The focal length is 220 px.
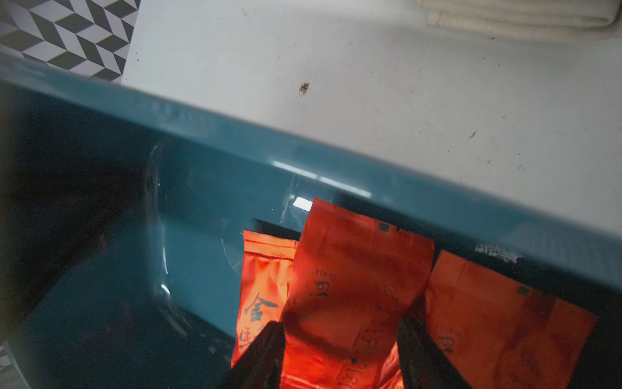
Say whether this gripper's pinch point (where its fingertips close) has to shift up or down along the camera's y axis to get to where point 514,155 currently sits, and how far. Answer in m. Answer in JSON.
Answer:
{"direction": "up", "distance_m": 0.076}

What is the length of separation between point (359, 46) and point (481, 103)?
9.8cm

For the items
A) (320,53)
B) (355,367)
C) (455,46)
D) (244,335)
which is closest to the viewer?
(355,367)

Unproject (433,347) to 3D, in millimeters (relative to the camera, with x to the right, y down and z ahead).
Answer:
(38, 46, 72)

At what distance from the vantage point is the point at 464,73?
5.67 inches

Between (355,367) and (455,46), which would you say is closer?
(355,367)

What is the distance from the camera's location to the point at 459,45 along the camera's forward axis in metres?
0.14

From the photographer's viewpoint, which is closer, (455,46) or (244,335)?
(244,335)

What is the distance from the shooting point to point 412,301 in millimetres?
97

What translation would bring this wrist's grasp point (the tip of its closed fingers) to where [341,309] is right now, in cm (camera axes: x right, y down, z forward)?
(0.6, -0.4, 0.5)

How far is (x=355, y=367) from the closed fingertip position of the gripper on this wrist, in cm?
2.4

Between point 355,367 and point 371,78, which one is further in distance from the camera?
point 371,78

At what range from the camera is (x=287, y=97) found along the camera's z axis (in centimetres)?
19.8

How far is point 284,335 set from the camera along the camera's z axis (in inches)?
3.80

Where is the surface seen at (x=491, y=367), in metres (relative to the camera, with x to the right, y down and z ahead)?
(0.072, 0.065, 0.090)

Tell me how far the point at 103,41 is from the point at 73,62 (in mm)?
47

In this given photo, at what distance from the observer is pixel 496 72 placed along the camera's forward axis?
13.8 cm

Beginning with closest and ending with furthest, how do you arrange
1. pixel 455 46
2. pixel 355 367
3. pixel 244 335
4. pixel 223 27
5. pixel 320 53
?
pixel 355 367 → pixel 244 335 → pixel 455 46 → pixel 320 53 → pixel 223 27

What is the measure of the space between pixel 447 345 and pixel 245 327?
103mm

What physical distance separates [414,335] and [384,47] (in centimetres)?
17.6

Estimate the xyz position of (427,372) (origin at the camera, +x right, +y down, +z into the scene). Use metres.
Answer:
(0.033, 0.048, 0.065)

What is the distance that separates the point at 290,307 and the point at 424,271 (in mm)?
63

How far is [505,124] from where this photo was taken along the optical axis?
0.443 ft

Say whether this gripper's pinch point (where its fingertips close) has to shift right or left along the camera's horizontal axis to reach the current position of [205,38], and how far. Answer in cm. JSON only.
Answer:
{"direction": "left", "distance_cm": 13.2}

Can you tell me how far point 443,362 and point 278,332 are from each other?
0.190ft

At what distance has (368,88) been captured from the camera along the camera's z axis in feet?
0.56

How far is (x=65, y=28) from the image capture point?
0.952 ft
